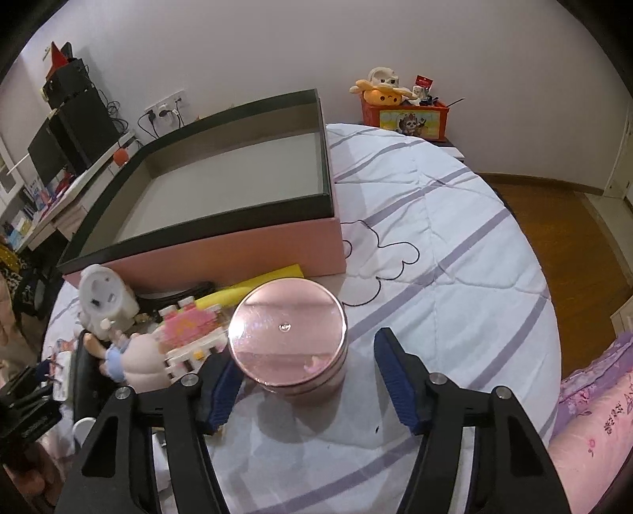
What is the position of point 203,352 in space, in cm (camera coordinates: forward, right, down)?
(10.9, -5.4, 4.0)

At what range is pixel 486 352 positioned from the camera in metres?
0.10

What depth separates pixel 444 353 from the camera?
0.11 metres

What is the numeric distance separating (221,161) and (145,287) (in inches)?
7.60

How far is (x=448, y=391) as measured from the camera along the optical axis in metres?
0.06

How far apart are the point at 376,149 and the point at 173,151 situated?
0.29 m

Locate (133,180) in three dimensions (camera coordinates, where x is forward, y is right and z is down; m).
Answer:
(0.269, -0.260, -0.132)

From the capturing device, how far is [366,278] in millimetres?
146

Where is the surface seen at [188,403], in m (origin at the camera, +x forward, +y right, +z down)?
(0.062, -0.039, 0.042)

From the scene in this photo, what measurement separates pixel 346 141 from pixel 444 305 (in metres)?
0.21

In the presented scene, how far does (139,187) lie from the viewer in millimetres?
281

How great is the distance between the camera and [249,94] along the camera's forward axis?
847mm

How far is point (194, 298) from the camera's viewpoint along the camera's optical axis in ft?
0.51

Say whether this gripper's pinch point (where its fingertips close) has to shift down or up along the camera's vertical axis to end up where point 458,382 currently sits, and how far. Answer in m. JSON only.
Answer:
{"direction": "down", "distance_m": 0.020}

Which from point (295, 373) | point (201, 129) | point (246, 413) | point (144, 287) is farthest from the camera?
point (201, 129)

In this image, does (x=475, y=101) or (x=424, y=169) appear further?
(x=475, y=101)

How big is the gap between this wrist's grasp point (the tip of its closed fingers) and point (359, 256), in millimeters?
61

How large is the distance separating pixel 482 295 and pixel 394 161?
0.15 metres

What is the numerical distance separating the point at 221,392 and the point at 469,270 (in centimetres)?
15.1

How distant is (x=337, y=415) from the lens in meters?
0.10

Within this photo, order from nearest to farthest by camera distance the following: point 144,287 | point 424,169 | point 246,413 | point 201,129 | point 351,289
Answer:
point 246,413
point 351,289
point 144,287
point 424,169
point 201,129

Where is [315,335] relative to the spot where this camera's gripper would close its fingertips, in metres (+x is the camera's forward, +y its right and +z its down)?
(-0.040, 0.000, -0.013)

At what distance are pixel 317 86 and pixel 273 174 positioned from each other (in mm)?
930

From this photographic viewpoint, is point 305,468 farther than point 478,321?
No

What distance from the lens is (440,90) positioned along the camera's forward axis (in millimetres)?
793

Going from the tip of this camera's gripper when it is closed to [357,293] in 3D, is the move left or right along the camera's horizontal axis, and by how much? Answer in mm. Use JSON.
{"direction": "right", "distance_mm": 26}

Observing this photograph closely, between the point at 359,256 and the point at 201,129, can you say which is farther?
the point at 201,129
